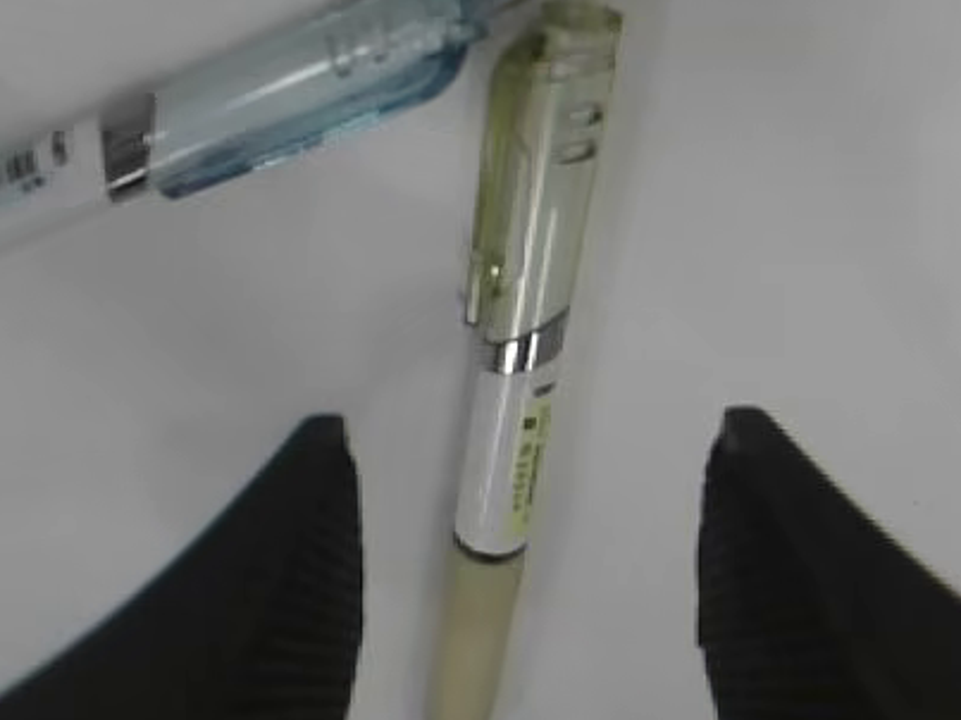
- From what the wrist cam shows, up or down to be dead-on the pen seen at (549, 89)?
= up
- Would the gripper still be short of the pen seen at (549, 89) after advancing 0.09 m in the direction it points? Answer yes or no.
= No.
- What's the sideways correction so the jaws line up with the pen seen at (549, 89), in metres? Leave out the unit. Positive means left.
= -0.004
